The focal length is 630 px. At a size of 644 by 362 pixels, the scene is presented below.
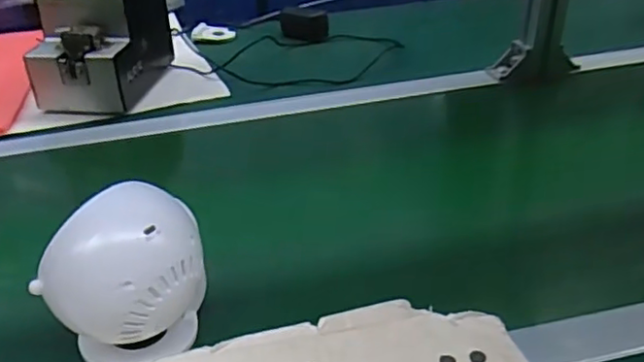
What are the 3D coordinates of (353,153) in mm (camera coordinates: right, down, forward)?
(59, -53, 1259)

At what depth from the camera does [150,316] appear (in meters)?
0.389

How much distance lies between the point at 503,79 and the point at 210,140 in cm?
59.2

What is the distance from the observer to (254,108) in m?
0.823

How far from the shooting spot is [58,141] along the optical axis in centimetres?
75.4

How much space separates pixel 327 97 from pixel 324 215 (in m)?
0.465

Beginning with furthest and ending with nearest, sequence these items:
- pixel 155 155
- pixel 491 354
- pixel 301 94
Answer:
pixel 155 155 > pixel 301 94 > pixel 491 354

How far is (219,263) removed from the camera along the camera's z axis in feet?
4.047

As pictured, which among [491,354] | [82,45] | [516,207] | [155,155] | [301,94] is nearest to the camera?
[491,354]

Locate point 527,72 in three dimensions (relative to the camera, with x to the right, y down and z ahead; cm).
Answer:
(26.7, -14.2, 86.5)

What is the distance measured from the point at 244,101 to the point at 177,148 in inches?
16.63

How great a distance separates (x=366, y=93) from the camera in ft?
2.792

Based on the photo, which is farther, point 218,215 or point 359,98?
point 218,215

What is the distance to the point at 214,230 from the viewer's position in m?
1.239

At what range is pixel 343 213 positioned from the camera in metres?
1.267

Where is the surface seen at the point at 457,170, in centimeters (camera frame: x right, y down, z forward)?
(24.8, -1.9, 120.8)

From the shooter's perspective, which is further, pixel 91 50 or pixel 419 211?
pixel 419 211

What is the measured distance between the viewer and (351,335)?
1.469ft

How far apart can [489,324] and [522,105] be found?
497 millimetres

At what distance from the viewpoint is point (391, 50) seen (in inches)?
37.17

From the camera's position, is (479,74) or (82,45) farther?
(479,74)

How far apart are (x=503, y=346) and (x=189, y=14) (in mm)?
919

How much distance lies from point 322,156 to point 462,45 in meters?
0.390
